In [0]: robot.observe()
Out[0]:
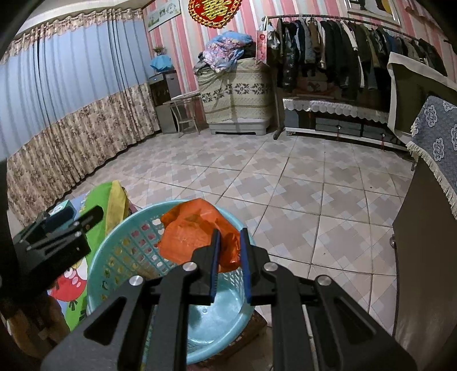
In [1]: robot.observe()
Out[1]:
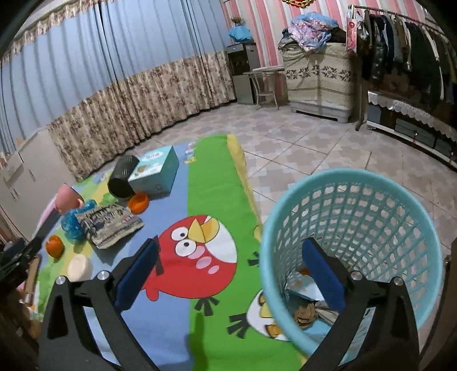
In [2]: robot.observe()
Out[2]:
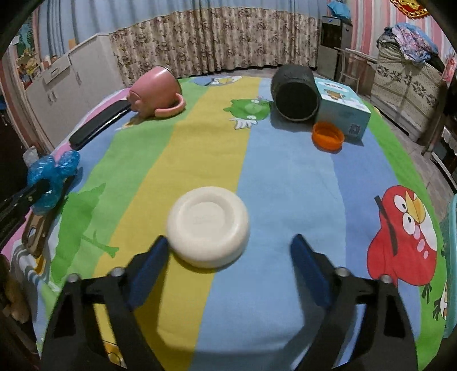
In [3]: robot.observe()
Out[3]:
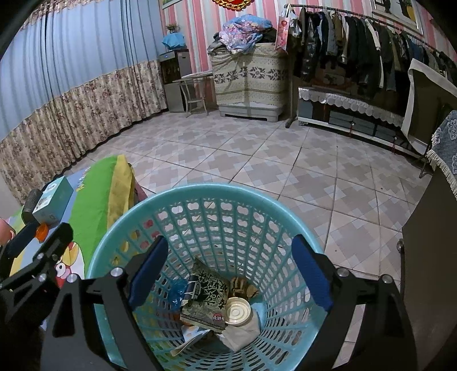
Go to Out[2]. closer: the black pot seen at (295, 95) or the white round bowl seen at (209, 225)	The white round bowl.
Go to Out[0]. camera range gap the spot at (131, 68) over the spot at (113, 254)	6 feet.
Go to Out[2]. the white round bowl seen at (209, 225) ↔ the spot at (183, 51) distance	7 feet.
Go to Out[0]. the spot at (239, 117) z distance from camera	6 feet.
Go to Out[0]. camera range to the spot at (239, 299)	1 foot.
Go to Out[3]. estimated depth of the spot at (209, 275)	1 foot.
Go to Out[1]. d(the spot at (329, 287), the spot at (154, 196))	1 foot.
